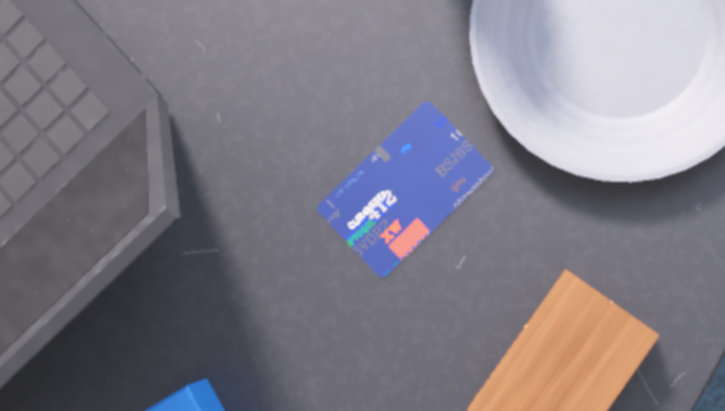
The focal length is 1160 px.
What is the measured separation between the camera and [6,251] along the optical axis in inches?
24.65

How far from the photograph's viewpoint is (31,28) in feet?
2.160

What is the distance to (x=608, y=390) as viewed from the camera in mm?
579

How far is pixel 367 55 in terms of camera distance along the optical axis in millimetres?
639

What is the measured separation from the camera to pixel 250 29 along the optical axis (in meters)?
0.651

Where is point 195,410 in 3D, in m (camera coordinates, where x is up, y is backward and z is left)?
(-0.106, -0.609, 0.086)

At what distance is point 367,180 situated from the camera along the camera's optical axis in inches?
25.01

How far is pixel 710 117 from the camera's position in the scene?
1.943 feet

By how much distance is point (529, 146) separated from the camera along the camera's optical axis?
1.966 ft

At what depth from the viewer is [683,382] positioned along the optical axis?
60.4cm
